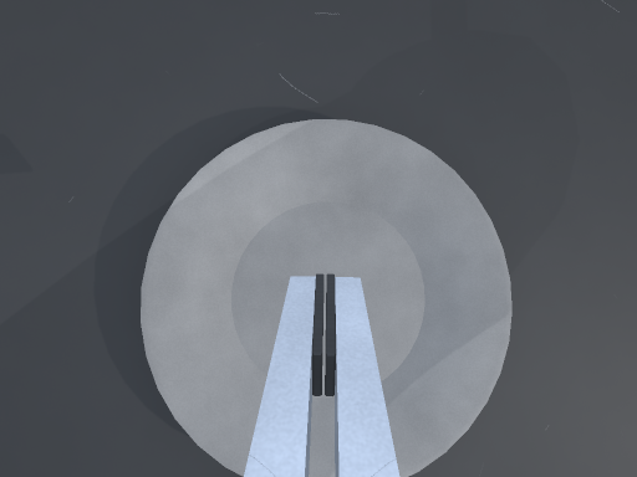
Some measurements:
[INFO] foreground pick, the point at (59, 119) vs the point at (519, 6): the point at (59, 119)
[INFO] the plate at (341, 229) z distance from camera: 20.8 cm
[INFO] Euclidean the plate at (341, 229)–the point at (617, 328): 17.0 cm
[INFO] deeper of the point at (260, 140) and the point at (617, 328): the point at (617, 328)
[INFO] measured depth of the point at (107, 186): 20.3 cm
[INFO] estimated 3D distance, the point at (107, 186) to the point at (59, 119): 4.4 cm
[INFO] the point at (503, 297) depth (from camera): 19.6 cm
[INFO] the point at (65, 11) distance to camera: 20.9 cm
